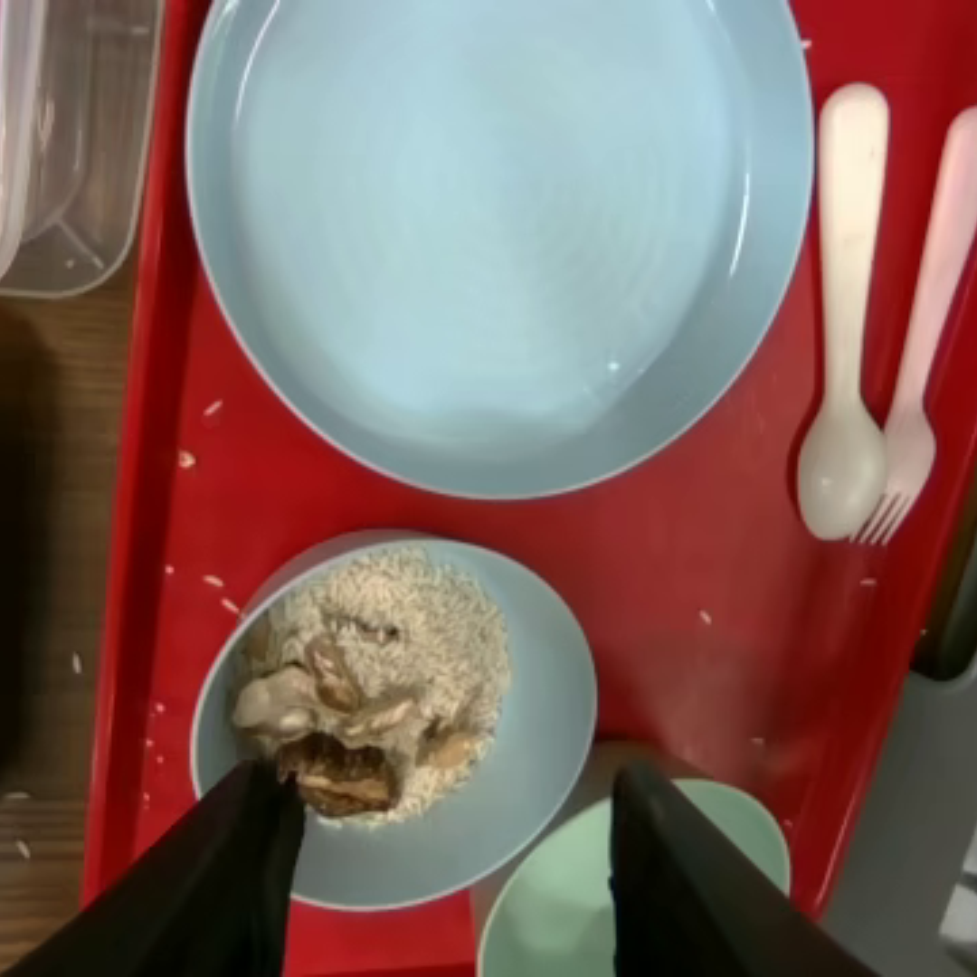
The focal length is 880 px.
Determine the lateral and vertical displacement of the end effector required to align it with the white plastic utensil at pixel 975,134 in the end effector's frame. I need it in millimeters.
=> Aligning the claw with the white plastic utensil at pixel 975,134 in the gripper's own frame takes 177 millimeters to the right and 51 millimeters up.
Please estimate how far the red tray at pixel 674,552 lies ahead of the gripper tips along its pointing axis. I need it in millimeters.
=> 206 millimeters or so.
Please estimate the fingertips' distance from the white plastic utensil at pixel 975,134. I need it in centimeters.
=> About 31.0 centimeters from the white plastic utensil at pixel 975,134.
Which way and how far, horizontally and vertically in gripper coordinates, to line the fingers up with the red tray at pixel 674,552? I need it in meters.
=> To line the gripper up with the red tray at pixel 674,552 in its own frame, it should move 0.080 meters to the right and 0.088 meters down.
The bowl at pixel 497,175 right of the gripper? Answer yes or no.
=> yes
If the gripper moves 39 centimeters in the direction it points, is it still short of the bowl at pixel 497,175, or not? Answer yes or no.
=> no
